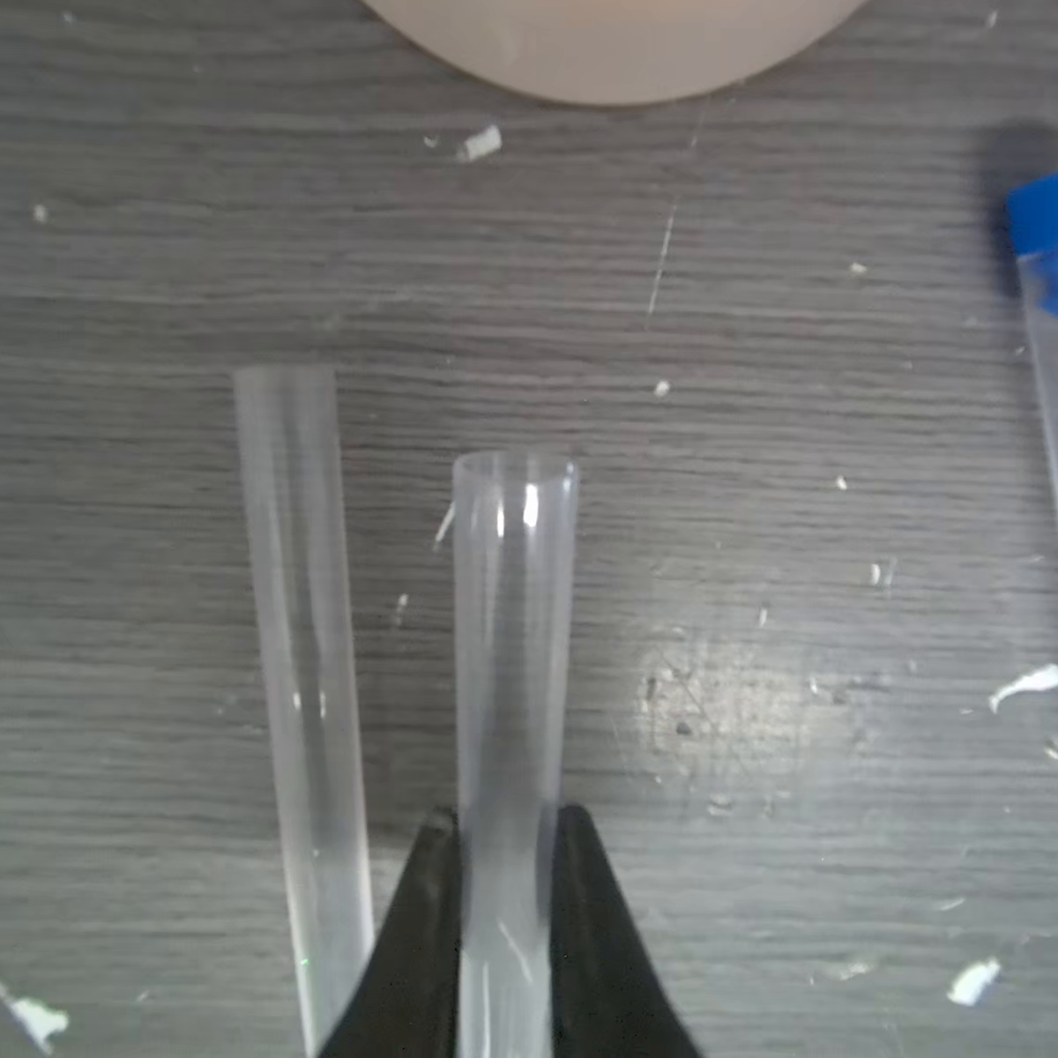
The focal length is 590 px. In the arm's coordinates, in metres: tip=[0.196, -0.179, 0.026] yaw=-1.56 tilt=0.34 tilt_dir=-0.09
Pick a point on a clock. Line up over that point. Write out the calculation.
Clock: pixel (613, 45)
Where the gripper would land: (485, 786)
Offset right in the image ≈ 0.020 m
Offset up in the image ≈ 0.118 m
Image right, in the arm's axes = (cos(yaw), sin(yaw)) = (cos(-1.56), sin(-1.56)) = (0.011, -1.000)
Image up, in the arm's axes = (-sin(yaw), cos(yaw)) = (1.000, 0.011)
Move = offset right × image right + offset up × image up = 0.020 × (0.011, -1.000) + 0.118 × (1.000, 0.011) = (0.118, -0.019) m
Goal = tip + move = (0.196, -0.179) + (0.118, -0.019) = (0.314, -0.198) m
Length of the move = √(0.118² + (-0.019)²) = 0.120 m
Lined up before the move (within 0.02 m)? 0.120 ≥ 0.02, so no
